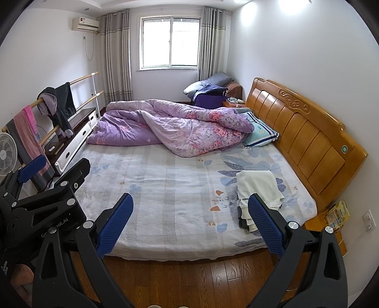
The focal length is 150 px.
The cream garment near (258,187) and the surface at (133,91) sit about 11.0 feet from each other.
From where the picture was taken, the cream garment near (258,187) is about 2.6 feet away.
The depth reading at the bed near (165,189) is 2.9 feet.
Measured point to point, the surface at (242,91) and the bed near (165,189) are 7.4 feet apart.
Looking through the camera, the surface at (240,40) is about 6.6 feet away.
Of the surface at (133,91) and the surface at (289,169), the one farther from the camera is the surface at (133,91).
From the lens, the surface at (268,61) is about 4.7 feet away.
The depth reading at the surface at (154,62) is 9.4 feet.
